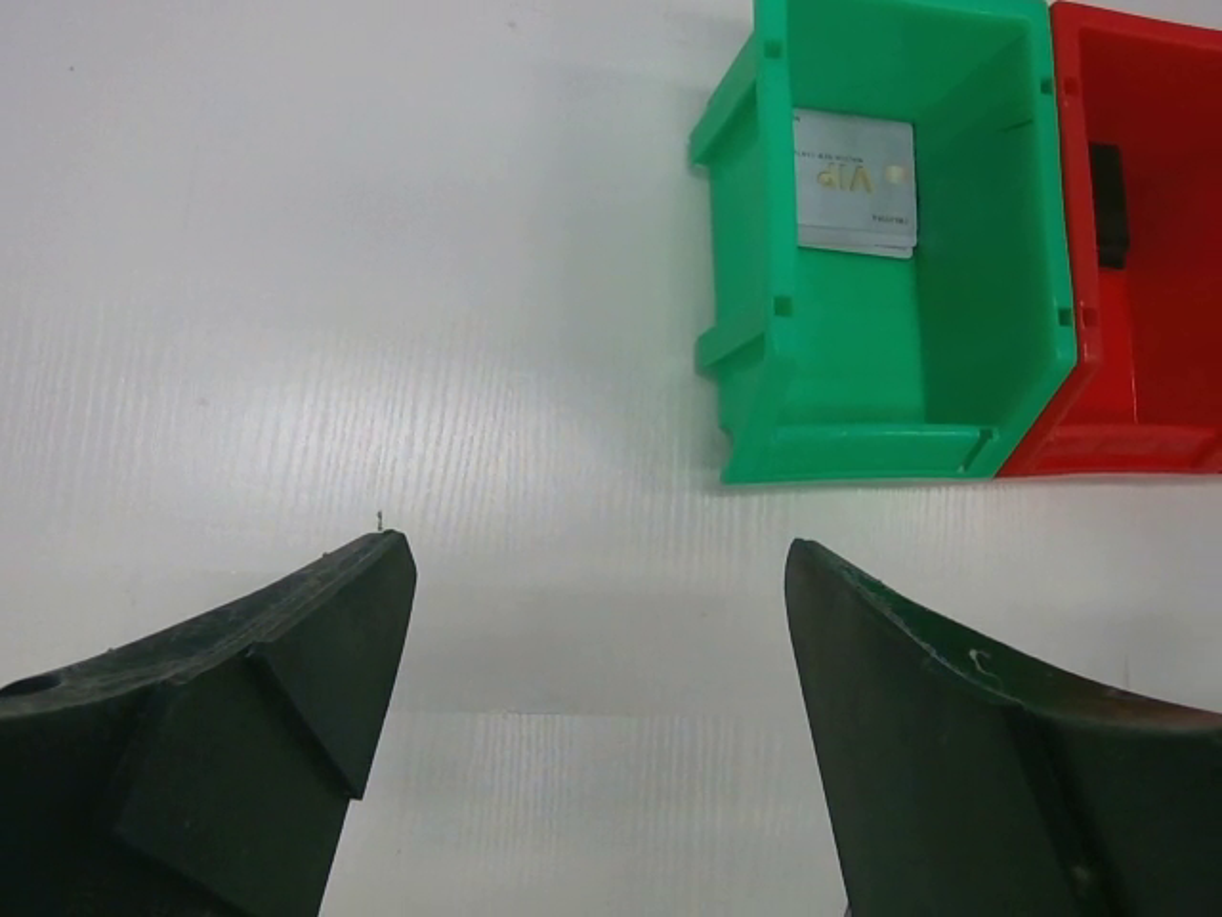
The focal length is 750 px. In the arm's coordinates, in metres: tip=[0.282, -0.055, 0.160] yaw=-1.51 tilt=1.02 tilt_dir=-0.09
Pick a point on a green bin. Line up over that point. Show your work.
Green bin: at (854, 363)
Going straight down, the gripper lands at: (523, 546)
Offset right in the picture ≈ 0.144 m
Offset up in the picture ≈ 0.082 m
Picture right, in the arm's axes = (cos(yaw), sin(yaw)) = (cos(-1.51), sin(-1.51)) = (0.061, -0.998)
Picture up, in the arm's axes = (-sin(yaw), cos(yaw)) = (0.998, 0.061)
Move = offset right × picture right + offset up × picture up = 0.144 × (0.061, -0.998) + 0.082 × (0.998, 0.061) = (0.091, -0.139) m
New position = tip + move = (0.282, -0.055) + (0.091, -0.139) = (0.373, -0.194) m
Distance to move = √(0.091² + (-0.139)²) = 0.166 m
Already lined up (within 0.02 m)? 0.166 ≥ 0.02, so no
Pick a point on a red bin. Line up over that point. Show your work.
Red bin: at (1138, 81)
Going straight down, the gripper lands at: (523, 546)
Offset right in the picture ≈ 0.249 m
Offset up in the picture ≈ 0.197 m
Picture right, in the arm's axes = (cos(yaw), sin(yaw)) = (cos(-1.51), sin(-1.51)) = (0.061, -0.998)
Picture up, in the arm's axes = (-sin(yaw), cos(yaw)) = (0.998, 0.061)
Move = offset right × picture right + offset up × picture up = 0.249 × (0.061, -0.998) + 0.197 × (0.998, 0.061) = (0.212, -0.236) m
New position = tip + move = (0.282, -0.055) + (0.212, -0.236) = (0.494, -0.291) m
Distance to move = √(0.212² + (-0.236)²) = 0.317 m
Already lined up (within 0.02 m)? 0.317 ≥ 0.02, so no
